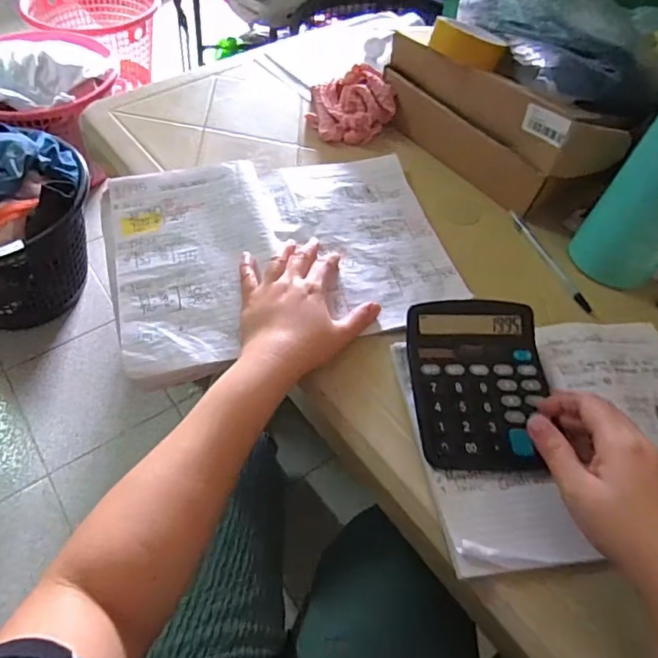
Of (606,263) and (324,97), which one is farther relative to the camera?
(324,97)

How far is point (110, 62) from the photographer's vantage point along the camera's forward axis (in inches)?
53.55

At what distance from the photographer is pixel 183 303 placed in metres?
0.506

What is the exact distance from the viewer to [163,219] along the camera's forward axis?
0.548 meters

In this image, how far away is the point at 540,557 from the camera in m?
0.411

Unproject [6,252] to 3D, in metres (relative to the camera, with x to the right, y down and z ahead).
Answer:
(-0.645, -0.153, 0.950)

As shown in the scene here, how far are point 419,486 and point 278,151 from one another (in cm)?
44.9

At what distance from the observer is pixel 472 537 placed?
416mm

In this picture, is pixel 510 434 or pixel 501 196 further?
pixel 501 196

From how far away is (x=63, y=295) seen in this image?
1197 millimetres

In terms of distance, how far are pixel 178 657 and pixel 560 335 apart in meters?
0.448

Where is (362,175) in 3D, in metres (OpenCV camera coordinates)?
(0.038, -0.191, 0.630)

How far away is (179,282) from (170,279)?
0.010 m

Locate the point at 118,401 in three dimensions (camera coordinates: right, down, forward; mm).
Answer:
(-492, 165, 1158)

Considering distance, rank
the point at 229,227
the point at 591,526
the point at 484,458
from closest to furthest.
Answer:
the point at 591,526, the point at 484,458, the point at 229,227

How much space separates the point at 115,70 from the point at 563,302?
1357 millimetres

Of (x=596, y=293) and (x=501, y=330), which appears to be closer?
(x=501, y=330)

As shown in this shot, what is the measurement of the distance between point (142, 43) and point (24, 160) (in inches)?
33.26

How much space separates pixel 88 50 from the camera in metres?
1.341

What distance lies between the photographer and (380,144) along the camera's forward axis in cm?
68.5

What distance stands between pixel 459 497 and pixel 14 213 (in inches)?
39.10

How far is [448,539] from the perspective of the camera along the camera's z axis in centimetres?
41.0

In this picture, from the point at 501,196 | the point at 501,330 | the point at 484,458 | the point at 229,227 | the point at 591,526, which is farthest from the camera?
the point at 501,196
